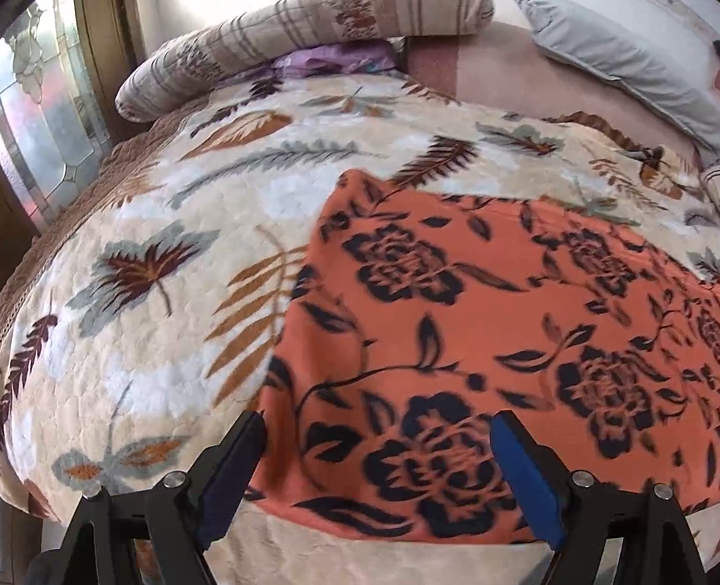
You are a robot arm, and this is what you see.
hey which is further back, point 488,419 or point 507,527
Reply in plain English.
Of point 488,419 and point 507,527, the more remote from the camera is point 488,419.
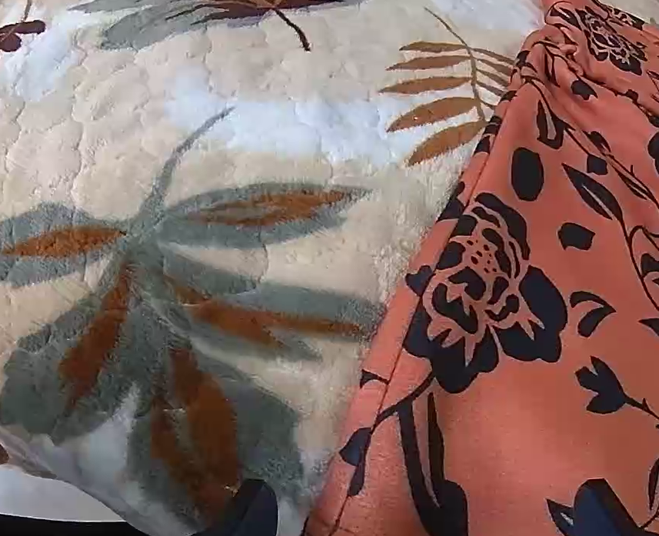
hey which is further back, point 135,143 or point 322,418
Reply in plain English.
Of point 135,143 and point 322,418, the more remote from the camera is point 135,143.
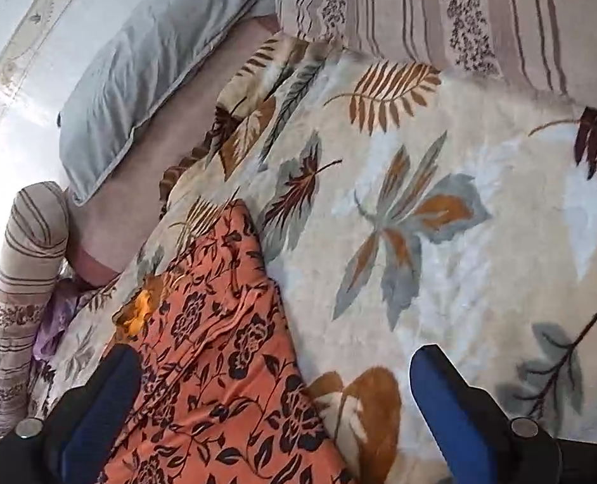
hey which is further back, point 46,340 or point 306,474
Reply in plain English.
Of point 46,340 and point 306,474, the more remote from the camera is point 46,340.
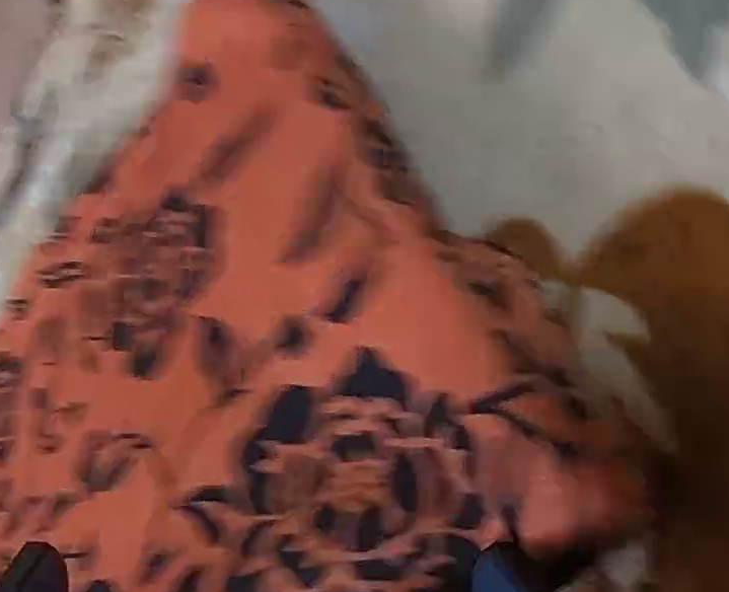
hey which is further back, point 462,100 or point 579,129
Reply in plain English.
Of point 462,100 and point 579,129, the more remote from the camera is point 462,100.
